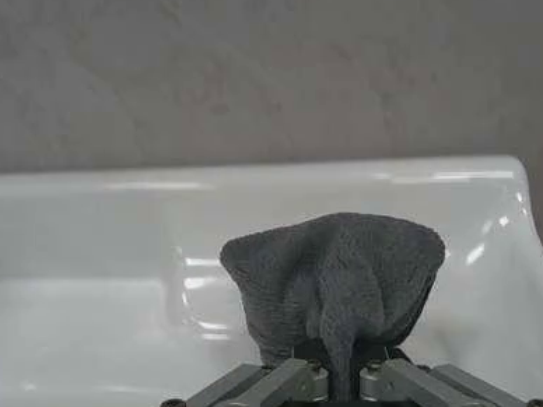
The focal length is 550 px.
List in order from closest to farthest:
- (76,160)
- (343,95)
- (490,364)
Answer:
1. (490,364)
2. (343,95)
3. (76,160)

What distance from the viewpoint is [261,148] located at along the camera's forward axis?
347 millimetres

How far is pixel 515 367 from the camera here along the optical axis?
9.91 inches

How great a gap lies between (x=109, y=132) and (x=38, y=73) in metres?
0.05

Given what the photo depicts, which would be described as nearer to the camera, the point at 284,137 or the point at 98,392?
the point at 98,392

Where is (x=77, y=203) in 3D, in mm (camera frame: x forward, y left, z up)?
(346, 119, 0)

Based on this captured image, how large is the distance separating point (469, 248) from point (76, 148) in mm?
251

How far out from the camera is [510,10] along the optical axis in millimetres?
297

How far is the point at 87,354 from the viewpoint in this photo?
12.23 inches

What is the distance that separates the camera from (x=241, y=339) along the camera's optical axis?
0.30 metres

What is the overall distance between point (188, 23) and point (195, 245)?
0.13 meters

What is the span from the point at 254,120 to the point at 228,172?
0.117 feet

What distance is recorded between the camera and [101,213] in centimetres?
34.6

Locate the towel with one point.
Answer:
[339, 279]

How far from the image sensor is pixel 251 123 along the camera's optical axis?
0.34 metres

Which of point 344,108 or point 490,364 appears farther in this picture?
point 344,108

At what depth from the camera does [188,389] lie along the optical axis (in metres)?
0.28

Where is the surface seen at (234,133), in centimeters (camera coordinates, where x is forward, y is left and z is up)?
(34.4, 2.3, 4.3)
